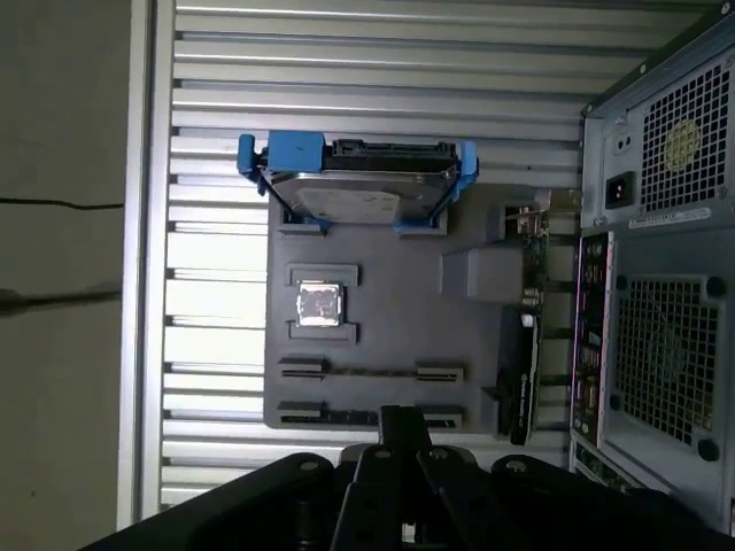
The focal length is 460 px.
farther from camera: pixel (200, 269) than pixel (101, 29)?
No.

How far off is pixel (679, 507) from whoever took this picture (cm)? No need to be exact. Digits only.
24

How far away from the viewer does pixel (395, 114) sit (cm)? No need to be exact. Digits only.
38

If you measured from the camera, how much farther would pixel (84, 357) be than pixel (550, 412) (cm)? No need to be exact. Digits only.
77

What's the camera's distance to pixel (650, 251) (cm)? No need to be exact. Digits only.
28

